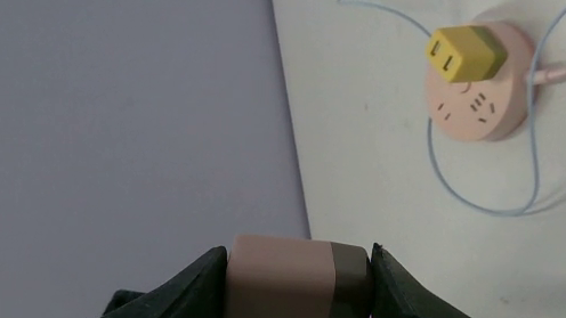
To move the yellow plug at [466, 51] onto the spot where the round pink socket at [477, 94] is, which way and how far in camera left/right, up/down and forward/back? I need it in centimeters. No need to be exact.

right 2 cm, then down 2 cm, then forward 4 cm

Is the yellow plug narrow enough to fit in the gripper, which opens to 14 cm?

yep

